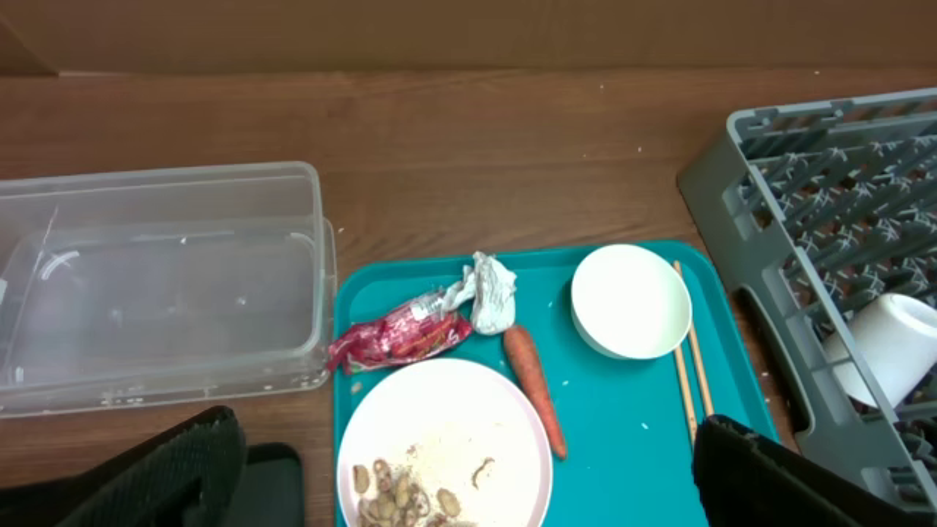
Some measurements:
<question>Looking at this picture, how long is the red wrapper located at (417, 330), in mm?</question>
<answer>129 millimeters, roughly.</answer>
